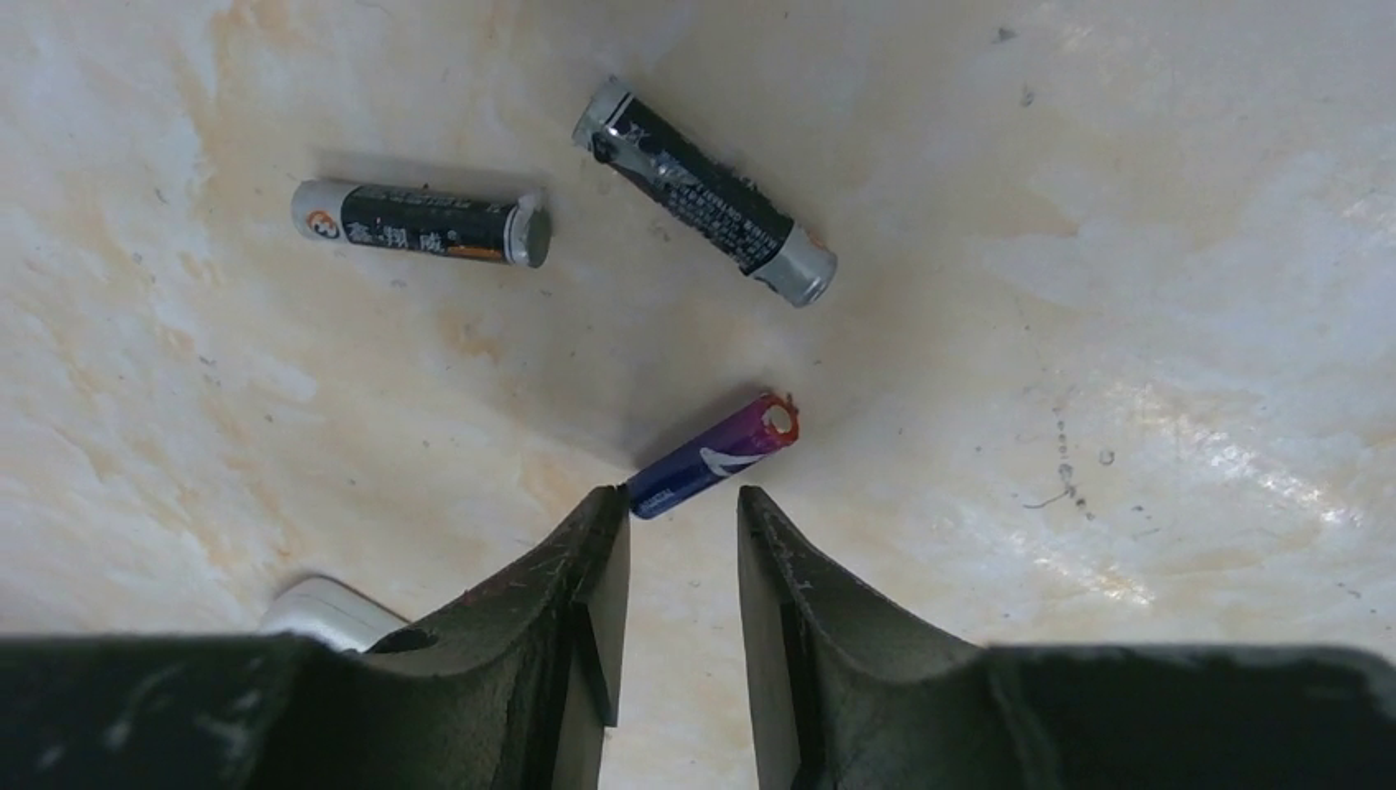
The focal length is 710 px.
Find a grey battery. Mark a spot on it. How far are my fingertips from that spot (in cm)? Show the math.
Where the fingertips would meet: at (679, 498), depth ~ 14.9 cm
Grey battery: at (632, 140), depth ~ 9.6 cm
Forward = object depth - fingertip depth = 9.6 - 14.9 = -5.3 cm
Right of the fingertips ~ -0.5 cm
Down from the fingertips ~ -5.5 cm
Total distance = sqrt(forward**2 + right**2 + down**2) = sqrt((-5.3)**2 + (-0.5)**2 + (-5.5)**2) = 7.7 cm
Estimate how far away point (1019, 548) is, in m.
0.15
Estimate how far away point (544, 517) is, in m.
0.18
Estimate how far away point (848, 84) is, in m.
0.09
